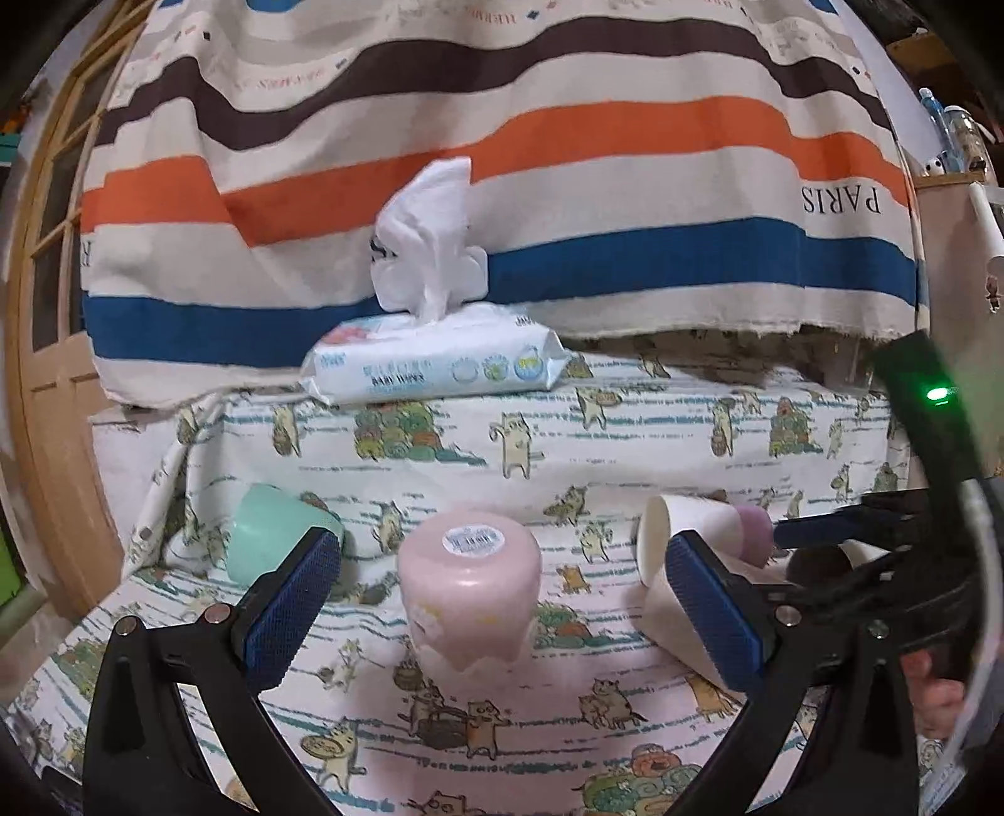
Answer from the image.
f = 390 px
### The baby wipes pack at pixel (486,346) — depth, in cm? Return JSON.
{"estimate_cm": 28.8}

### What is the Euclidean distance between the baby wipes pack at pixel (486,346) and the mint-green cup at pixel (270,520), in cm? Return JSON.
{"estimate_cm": 21.9}

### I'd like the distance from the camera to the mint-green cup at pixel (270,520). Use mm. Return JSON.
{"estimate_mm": 258}

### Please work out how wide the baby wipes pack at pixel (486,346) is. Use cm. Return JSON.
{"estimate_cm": 6.0}

